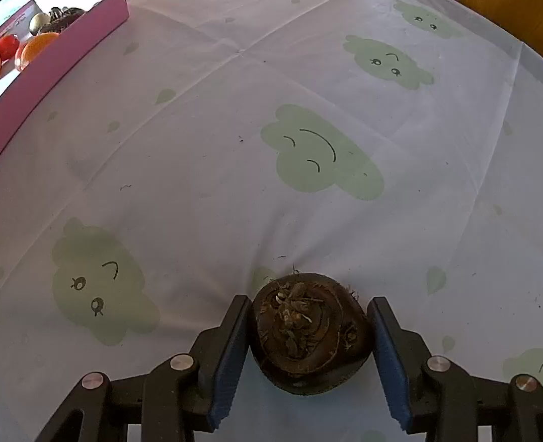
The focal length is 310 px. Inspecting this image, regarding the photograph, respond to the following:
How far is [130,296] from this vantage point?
121 mm

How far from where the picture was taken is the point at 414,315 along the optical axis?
0.393ft

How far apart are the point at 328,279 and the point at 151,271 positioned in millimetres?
75

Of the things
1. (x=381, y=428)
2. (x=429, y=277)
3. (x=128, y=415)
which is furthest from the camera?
(x=429, y=277)

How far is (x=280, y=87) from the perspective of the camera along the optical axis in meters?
0.17

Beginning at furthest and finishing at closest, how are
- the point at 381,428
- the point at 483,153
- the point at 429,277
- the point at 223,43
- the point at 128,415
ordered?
the point at 223,43 → the point at 483,153 → the point at 429,277 → the point at 381,428 → the point at 128,415

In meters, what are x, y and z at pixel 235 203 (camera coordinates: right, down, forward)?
(-0.016, -0.008, 0.139)

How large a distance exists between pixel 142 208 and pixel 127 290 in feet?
0.13

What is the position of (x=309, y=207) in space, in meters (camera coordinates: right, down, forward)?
(0.017, -0.006, 0.139)

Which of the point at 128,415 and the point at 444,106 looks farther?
the point at 444,106

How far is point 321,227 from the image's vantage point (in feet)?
0.44

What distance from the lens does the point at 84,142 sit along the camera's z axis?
0.493 feet

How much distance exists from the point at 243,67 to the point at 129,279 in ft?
0.44

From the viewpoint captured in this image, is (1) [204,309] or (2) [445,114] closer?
(1) [204,309]

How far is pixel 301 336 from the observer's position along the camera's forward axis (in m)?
0.10

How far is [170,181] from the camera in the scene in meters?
0.14

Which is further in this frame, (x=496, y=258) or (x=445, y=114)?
(x=445, y=114)

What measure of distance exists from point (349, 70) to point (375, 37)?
0.05 metres

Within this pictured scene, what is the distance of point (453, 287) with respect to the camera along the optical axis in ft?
0.41

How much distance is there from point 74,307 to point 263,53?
17.8 cm

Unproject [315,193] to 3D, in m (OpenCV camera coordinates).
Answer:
(0.020, -0.013, 0.142)

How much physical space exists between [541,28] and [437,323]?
0.35 meters

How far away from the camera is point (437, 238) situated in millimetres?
134
